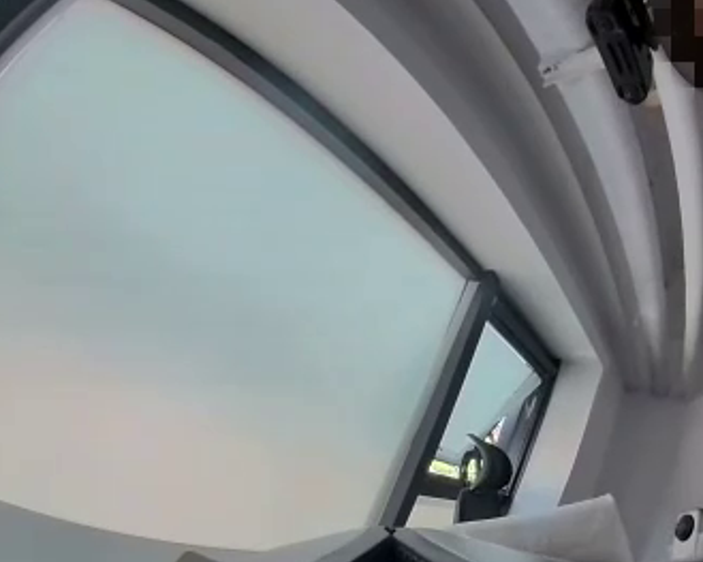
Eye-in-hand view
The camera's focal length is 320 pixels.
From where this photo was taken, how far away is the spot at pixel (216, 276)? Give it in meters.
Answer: 0.802 m
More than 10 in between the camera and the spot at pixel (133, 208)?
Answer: yes
